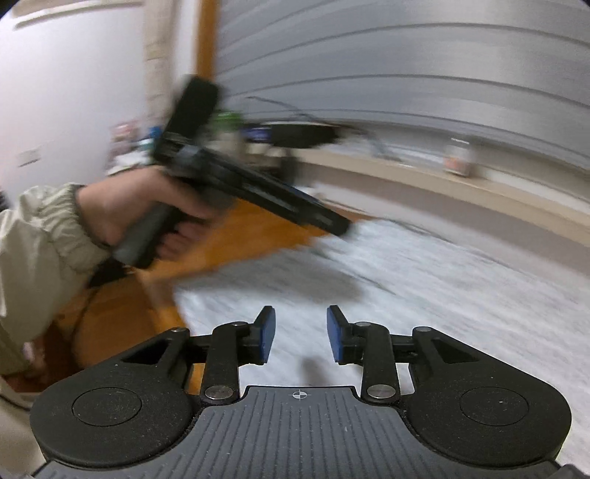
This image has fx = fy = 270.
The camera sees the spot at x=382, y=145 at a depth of 56.5 centimetres.
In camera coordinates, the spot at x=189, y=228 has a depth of 25.5 centimetres.
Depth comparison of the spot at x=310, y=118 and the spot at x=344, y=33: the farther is the spot at x=310, y=118.
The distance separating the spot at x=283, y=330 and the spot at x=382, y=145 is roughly 48.0 centimetres.
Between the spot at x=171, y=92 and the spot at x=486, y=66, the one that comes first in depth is the spot at x=486, y=66.
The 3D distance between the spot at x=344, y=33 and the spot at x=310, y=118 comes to 25.7 centimetres.
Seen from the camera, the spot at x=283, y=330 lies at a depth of 24.4 centimetres.
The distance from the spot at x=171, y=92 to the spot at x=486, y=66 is 168.8 centimetres.
